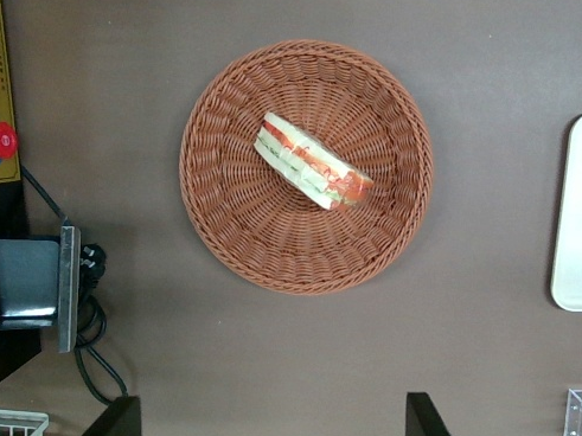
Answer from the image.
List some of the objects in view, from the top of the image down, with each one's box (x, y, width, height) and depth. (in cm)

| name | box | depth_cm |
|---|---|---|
| brown wicker basket | [180, 40, 253, 255] | 58.1 |
| wrapped sandwich | [255, 113, 118, 97] | 47.5 |

